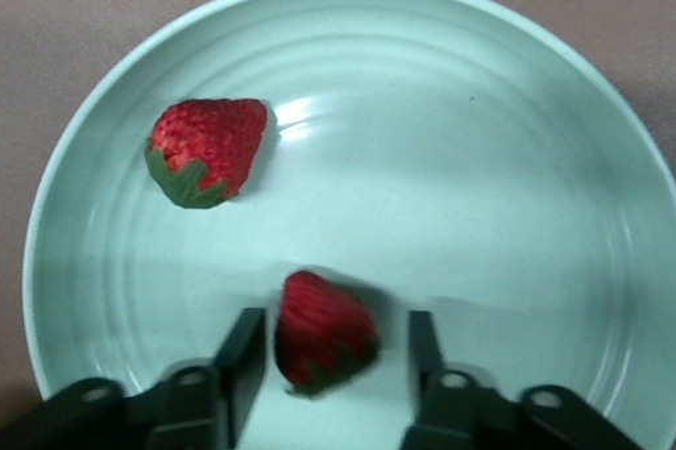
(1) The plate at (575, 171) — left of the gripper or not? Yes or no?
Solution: No
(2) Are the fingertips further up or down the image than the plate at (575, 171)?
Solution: Down
